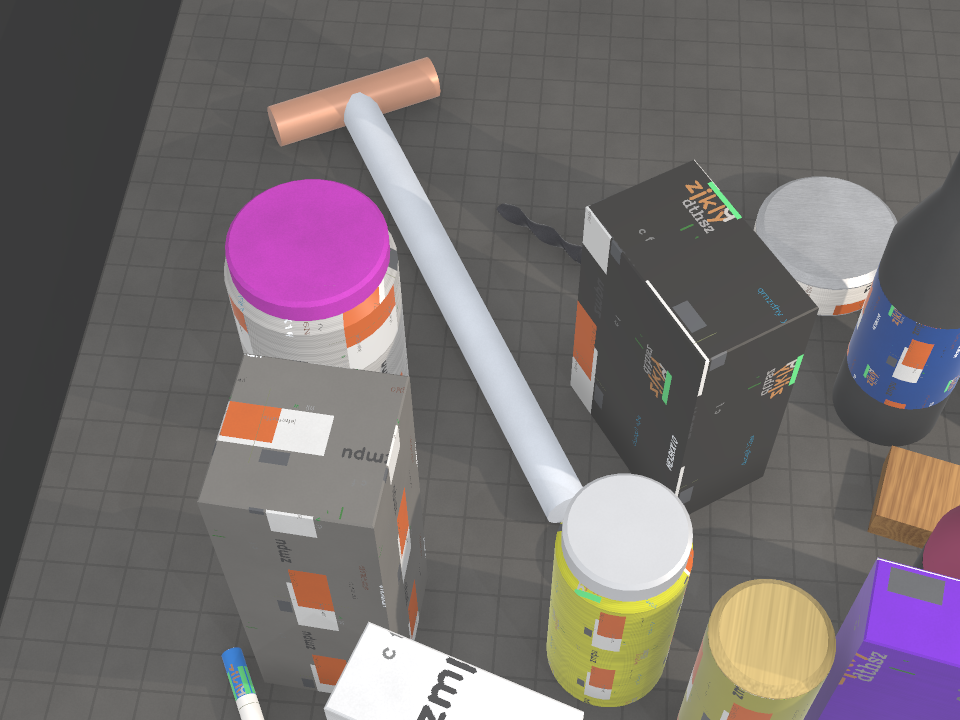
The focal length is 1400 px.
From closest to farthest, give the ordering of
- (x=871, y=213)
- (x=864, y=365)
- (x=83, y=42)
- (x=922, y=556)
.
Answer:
(x=922, y=556), (x=864, y=365), (x=871, y=213), (x=83, y=42)

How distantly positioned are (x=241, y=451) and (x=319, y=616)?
0.342 ft

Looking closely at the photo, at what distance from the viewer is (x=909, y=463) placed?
2.476ft

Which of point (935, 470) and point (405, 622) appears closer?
point (405, 622)

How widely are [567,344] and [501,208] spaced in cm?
10.4

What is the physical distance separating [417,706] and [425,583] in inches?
8.71

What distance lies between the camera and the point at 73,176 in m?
1.272

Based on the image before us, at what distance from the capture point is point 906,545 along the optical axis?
2.461ft

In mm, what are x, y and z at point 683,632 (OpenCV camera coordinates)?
(105, 141, 724)

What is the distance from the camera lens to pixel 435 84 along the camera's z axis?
91.4 centimetres

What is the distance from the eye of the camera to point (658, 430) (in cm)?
71.0

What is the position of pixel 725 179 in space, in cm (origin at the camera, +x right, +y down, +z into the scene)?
(15.6, -11.5, 89.3)

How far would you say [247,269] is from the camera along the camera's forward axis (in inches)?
26.52

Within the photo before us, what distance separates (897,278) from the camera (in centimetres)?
68.2

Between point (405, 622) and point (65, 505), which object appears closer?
point (405, 622)

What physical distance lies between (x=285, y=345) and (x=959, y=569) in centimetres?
32.9

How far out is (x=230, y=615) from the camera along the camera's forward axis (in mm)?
731
